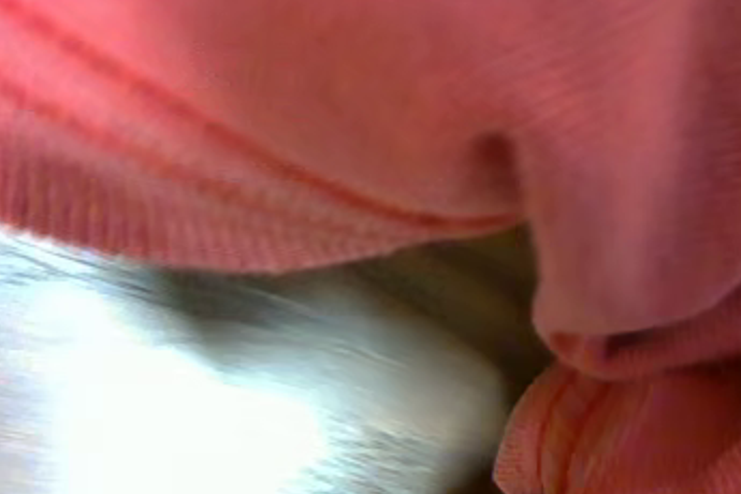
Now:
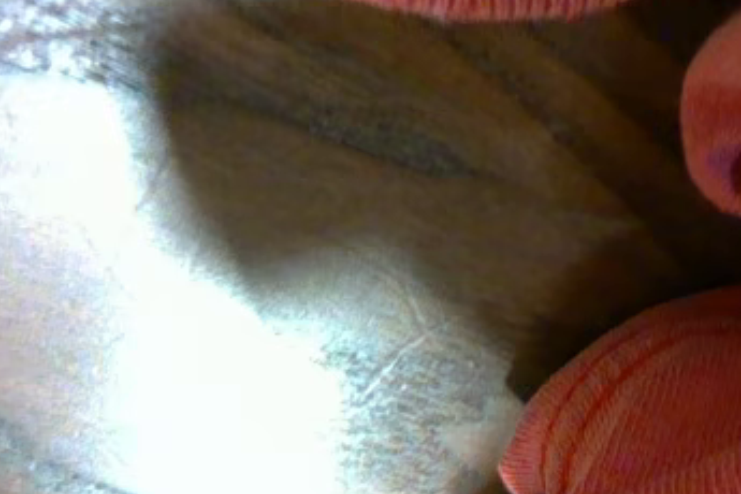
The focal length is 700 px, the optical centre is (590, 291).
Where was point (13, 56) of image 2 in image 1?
out of view
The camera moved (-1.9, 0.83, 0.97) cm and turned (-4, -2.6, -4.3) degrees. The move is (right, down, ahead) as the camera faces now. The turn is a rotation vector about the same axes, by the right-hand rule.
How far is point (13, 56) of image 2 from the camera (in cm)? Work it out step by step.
Same point in image 1: out of view, so can't triangulate
Estimated depth ≈ 6.3 cm
